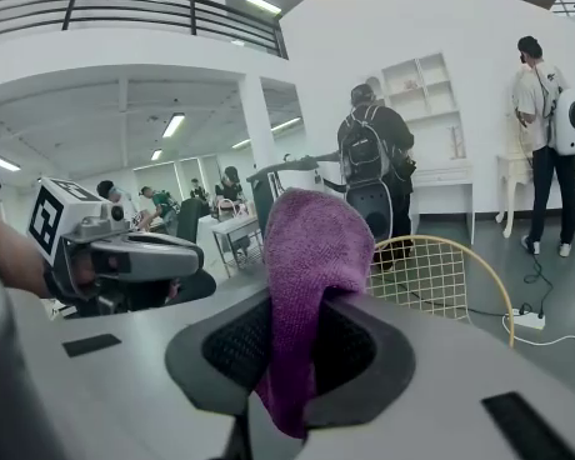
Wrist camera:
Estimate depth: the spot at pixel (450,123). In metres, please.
1.393 metres

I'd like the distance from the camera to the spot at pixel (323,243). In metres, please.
0.093 metres

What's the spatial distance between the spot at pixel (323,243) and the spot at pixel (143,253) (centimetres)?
15.3 centimetres

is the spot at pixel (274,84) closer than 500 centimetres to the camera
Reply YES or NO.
YES

